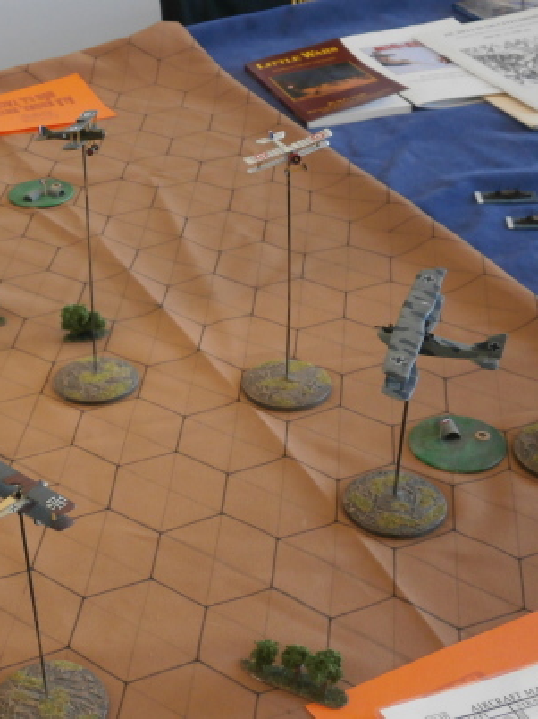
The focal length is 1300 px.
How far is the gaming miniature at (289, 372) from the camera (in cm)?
89.5
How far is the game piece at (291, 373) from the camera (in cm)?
89.5
